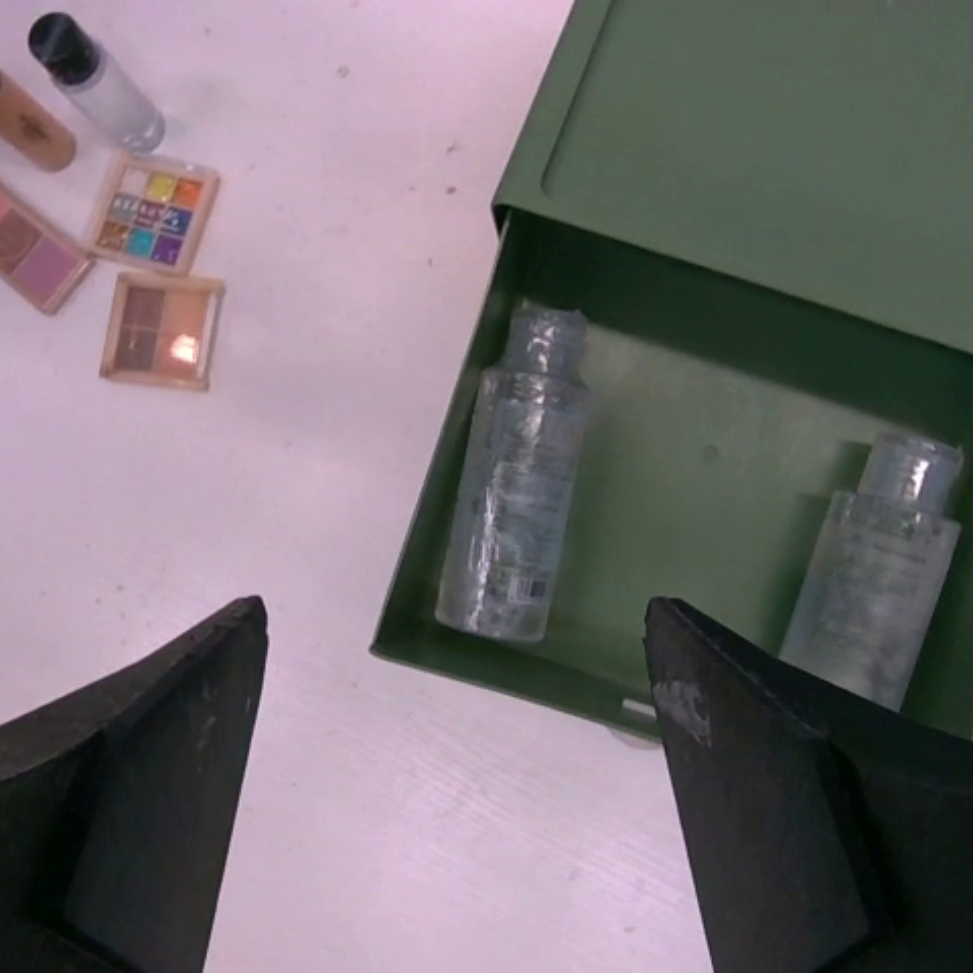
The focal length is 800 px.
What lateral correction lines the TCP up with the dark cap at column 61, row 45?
left by 0.208 meters

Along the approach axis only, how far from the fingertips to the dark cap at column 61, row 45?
~0.378 meters

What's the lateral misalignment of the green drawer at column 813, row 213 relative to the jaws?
right by 0.108 meters

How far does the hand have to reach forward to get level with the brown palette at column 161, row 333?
~0.317 meters

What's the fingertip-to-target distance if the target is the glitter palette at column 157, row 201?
~0.448 meters

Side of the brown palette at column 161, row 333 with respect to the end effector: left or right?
left

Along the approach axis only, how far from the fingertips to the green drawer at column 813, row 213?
~0.136 meters

